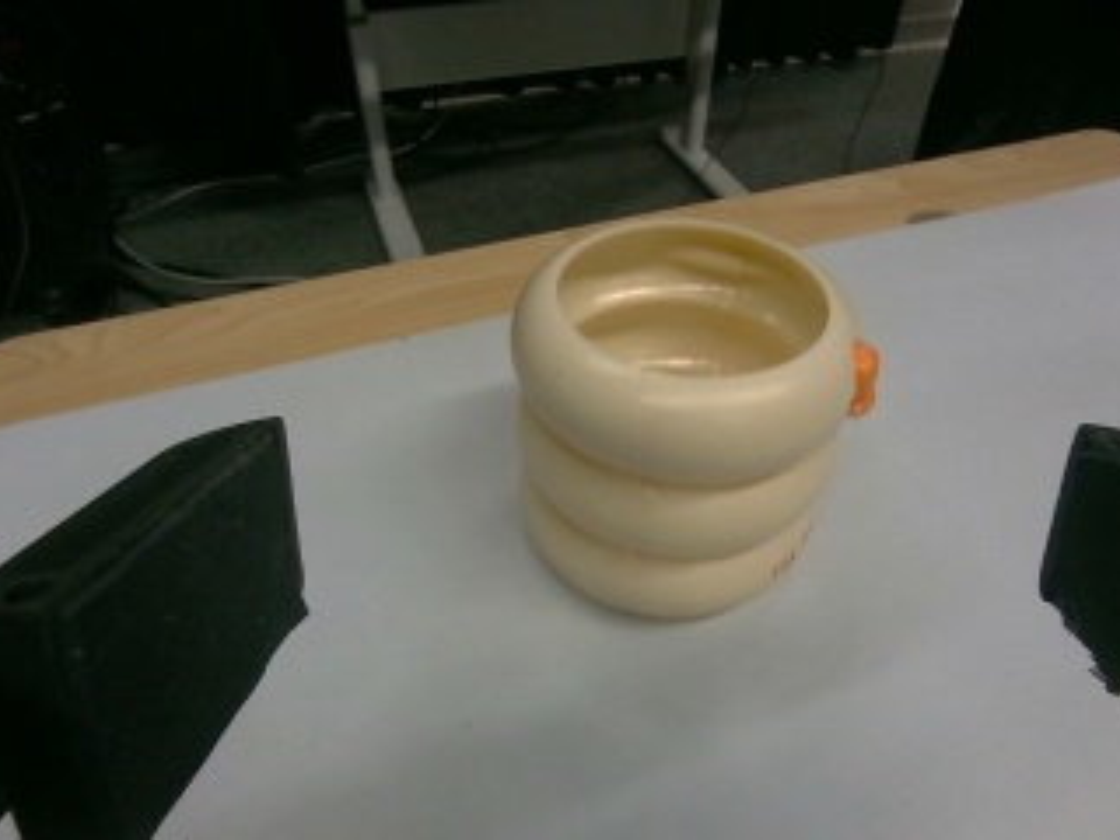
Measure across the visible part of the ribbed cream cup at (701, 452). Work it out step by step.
Physical size ≈ 13.0 cm
Endpoints: (683, 217), (714, 615)
Size in pixels = √((714 - 683)² + (615 - 217)²) = 399 px
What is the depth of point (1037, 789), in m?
0.218
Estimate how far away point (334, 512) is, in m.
0.282
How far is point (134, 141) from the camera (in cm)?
174.5
